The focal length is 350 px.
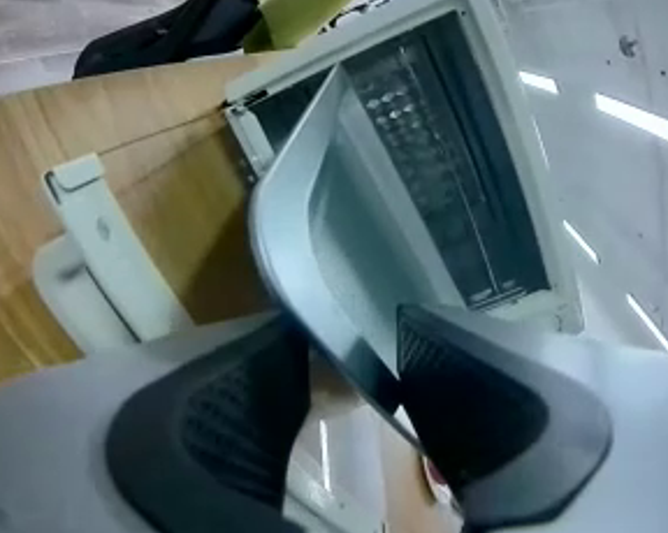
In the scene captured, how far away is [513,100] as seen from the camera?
25.9cm

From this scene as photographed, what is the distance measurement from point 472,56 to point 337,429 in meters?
0.38

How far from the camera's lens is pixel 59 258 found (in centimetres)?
13.6

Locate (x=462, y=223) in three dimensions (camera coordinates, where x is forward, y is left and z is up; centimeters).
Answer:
(36.5, -13.8, 4.1)

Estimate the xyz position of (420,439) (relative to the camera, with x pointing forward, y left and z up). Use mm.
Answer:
(109, -25, -54)

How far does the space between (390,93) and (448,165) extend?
94 millimetres

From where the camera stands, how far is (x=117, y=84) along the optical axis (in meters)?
0.20

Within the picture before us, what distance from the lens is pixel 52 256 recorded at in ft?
0.44

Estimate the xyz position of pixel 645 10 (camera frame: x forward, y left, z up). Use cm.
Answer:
(193.8, -294.7, 209.0)

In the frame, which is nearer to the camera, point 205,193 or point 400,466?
point 205,193

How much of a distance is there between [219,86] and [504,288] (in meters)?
0.40

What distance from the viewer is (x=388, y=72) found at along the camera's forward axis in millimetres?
285

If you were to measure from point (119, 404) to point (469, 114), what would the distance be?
1.085ft

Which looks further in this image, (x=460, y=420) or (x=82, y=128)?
(x=82, y=128)

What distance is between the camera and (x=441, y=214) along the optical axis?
1.187ft

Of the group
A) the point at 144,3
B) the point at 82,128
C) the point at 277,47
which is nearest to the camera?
the point at 82,128

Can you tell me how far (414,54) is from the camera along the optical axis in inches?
10.62

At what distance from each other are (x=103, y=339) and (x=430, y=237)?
0.31 metres

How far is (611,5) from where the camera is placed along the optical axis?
2302 millimetres

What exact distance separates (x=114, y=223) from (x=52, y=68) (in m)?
1.21

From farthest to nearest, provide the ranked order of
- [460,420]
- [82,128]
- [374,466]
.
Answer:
[374,466] > [82,128] > [460,420]

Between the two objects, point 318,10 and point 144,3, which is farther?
point 144,3

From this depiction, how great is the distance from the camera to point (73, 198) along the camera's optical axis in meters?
0.12
